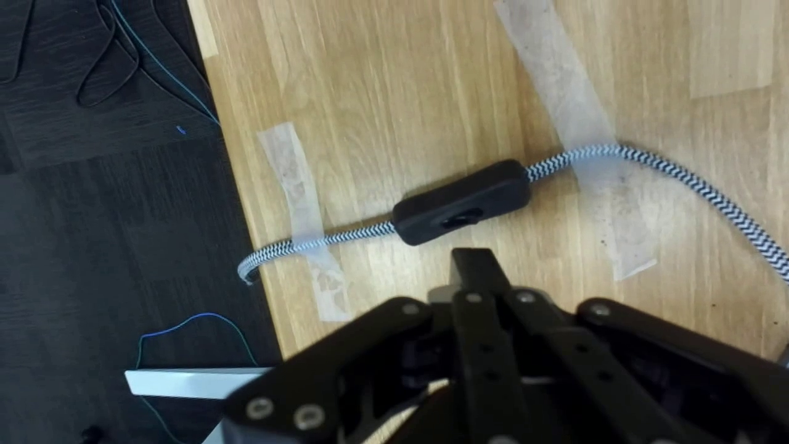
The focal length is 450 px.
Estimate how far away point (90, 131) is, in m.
1.086
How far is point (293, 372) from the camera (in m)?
0.095
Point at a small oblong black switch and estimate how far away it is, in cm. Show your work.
Position in the image: (489, 193)
Edges: (394, 226), (527, 179)
Span in pixels = √((527 − 394)² + (226 − 179)²) = 141 px
Actual span ≈ 5.8 cm
Distance = focal length × actual span / span in pixels = 450 × 5.8 / 141 = 18.5 cm
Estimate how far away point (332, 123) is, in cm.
21.0
